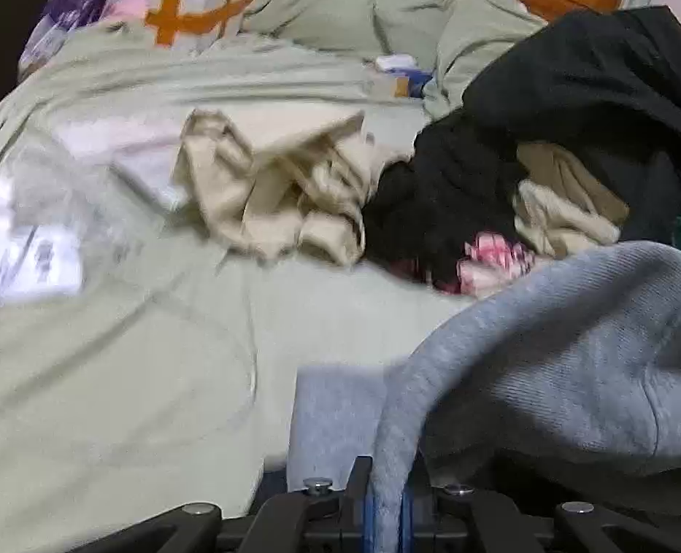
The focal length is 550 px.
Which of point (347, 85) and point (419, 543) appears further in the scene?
point (347, 85)

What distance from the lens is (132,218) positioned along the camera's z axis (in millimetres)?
520

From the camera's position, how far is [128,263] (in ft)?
1.511

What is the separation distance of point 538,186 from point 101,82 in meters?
0.689

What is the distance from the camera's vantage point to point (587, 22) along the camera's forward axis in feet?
1.924

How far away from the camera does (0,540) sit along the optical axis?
0.777ft

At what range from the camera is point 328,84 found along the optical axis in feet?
3.427

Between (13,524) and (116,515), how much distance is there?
65mm

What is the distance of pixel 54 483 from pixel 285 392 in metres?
0.179

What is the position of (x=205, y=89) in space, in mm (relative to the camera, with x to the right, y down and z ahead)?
(-233, -323, 878)

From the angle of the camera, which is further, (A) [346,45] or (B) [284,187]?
(A) [346,45]

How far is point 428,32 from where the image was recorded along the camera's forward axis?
1.196 meters

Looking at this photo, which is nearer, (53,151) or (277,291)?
(277,291)

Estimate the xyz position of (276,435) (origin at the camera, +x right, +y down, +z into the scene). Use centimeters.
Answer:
(-4.4, 10.6, 35.6)

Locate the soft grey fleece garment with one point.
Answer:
[607,365]

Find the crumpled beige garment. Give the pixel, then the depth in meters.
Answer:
(285, 190), 0.553 meters

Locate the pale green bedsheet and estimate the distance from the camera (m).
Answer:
(59, 394), 0.330 m

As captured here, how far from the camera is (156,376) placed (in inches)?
14.55

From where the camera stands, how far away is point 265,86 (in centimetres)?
95.7

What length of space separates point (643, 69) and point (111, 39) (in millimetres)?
990
